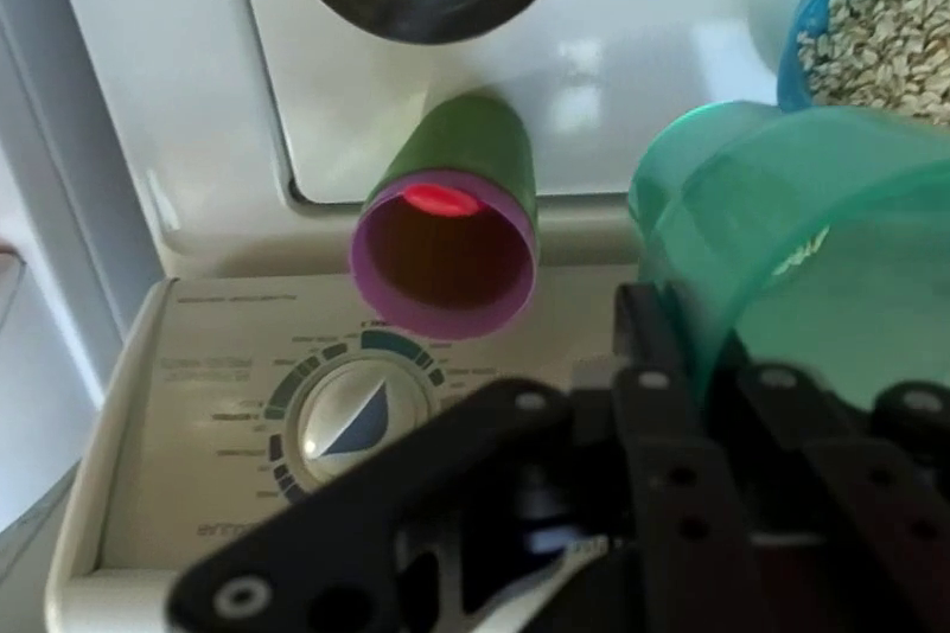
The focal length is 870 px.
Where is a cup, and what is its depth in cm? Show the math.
Position in the image: (445, 234)
Edges: (443, 103), (443, 339)
Size in pixels = 339 - 103 = 236 px
Real size ~ 10.9 cm
Depth = focal length * real size / size in pixels = 870 * 10.9 / 236 = 40.2 cm
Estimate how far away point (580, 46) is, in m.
0.401
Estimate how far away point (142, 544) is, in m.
0.386
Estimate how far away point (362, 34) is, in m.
0.410
